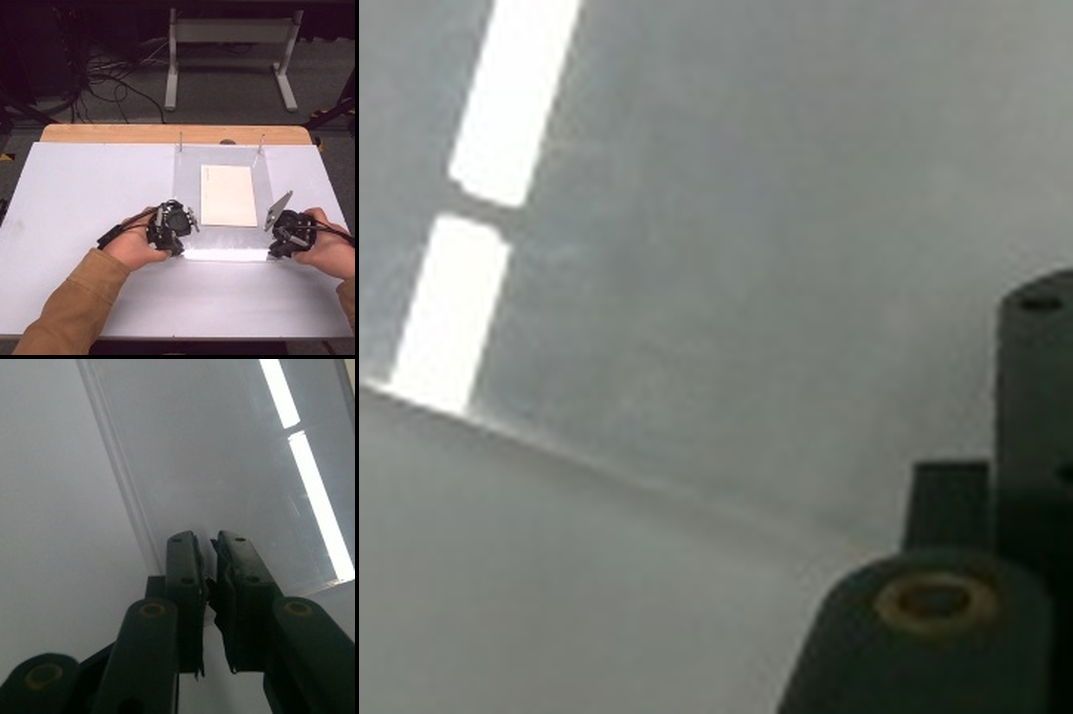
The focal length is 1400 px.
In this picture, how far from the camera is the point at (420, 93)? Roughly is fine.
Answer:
Approx. 0.13 m.
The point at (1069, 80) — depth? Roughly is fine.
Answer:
Approx. 0.11 m.
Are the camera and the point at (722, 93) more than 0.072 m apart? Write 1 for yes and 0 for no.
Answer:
1
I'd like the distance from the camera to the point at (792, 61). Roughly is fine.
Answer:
Approx. 0.12 m.
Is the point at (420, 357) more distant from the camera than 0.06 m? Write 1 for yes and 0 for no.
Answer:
1
